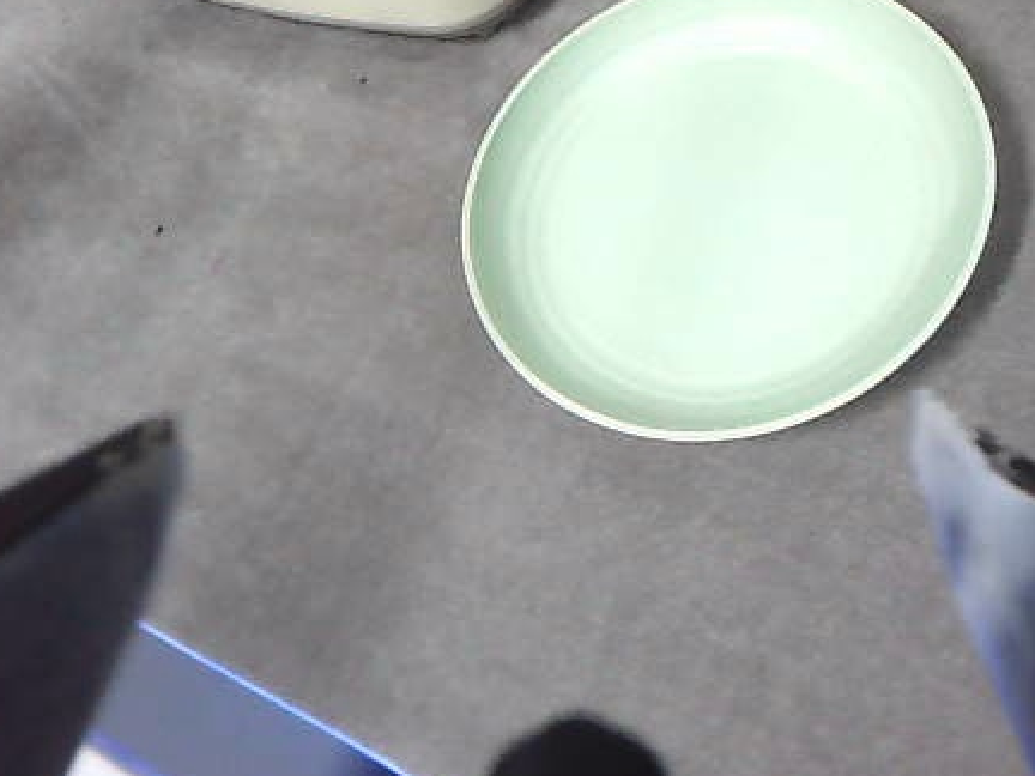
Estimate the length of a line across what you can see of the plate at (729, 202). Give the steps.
Actual size ~ 19.6 cm
Edge pixels: (463, 205), (995, 205)
Size in the image = 995 - 463 = 532 px
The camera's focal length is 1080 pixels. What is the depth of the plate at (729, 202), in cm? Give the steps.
Distance = focal length * actual size / size in the image = 1080 * 19.6 / 532 = 39.8 cm
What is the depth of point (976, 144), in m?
0.379
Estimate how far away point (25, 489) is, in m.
0.104
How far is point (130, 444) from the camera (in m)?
0.115
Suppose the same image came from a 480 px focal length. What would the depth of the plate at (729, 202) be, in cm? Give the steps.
Distance = focal length * actual size / size in the image = 480 * 19.6 / 532 = 17.7 cm
